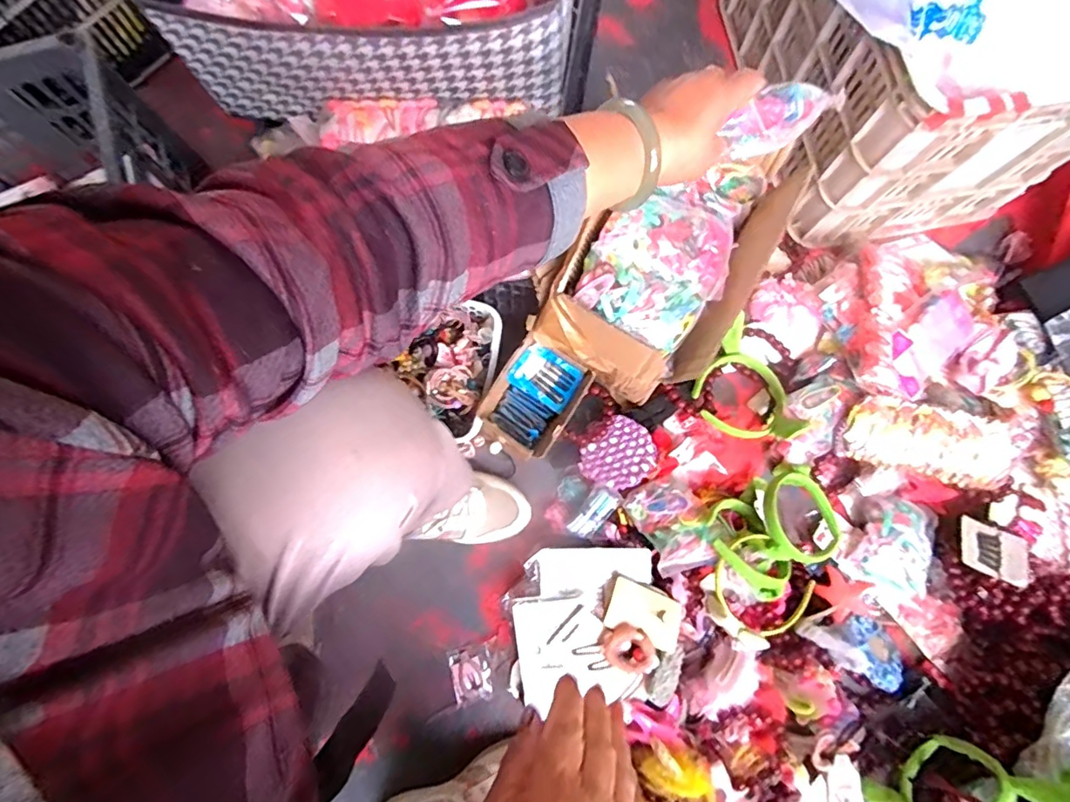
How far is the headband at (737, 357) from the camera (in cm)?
73.1
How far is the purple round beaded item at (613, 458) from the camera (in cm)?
72.5
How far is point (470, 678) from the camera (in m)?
0.710
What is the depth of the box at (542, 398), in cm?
72.2
